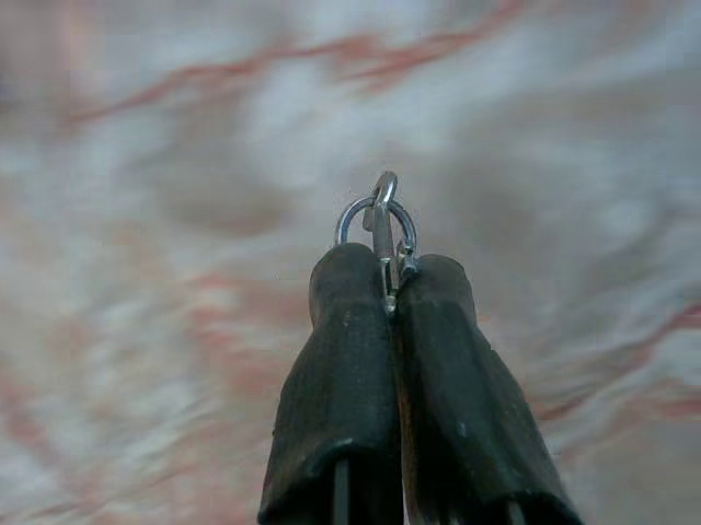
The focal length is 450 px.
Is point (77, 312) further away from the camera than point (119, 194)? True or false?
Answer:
true
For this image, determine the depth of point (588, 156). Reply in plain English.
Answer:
Point (588, 156) sits about 170 millimeters away.
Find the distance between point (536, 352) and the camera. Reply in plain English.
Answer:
231 millimeters from the camera.
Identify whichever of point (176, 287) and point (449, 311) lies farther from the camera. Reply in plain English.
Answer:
Point (176, 287) lies farther out.
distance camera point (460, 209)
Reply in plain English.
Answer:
Looks like 181 millimeters.
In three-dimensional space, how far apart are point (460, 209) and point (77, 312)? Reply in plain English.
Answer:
About 182 millimeters, straight-line.
